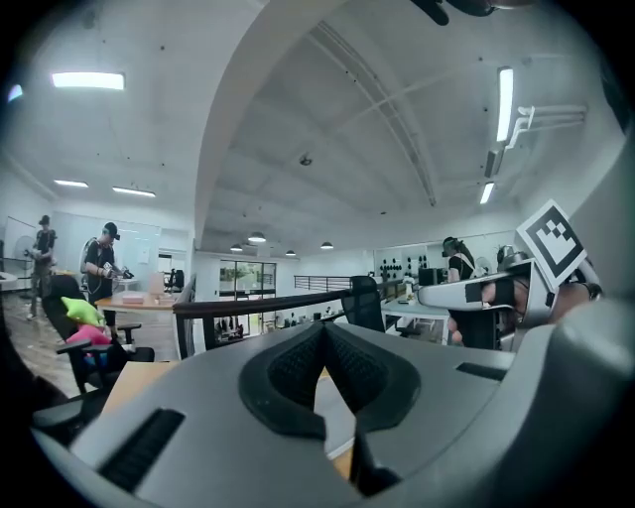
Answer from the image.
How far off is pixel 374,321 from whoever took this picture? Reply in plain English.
I'd say 1.29 m.

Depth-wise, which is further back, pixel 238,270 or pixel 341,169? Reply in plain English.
That's pixel 238,270.

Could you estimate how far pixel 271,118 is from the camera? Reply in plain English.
It's 1.87 m away.

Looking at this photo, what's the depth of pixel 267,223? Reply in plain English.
It's about 6.46 m away.

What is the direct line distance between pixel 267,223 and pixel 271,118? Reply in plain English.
Just about 4.93 m.

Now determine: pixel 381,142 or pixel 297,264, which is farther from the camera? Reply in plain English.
Pixel 297,264 is more distant.

